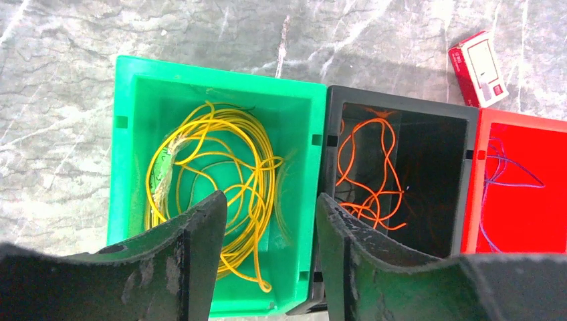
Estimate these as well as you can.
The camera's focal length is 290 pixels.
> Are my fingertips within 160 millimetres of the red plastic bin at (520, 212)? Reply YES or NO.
NO
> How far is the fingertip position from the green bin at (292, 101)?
75 millimetres
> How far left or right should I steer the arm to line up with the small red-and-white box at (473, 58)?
right by 193 millimetres
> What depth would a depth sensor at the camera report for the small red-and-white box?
282 millimetres
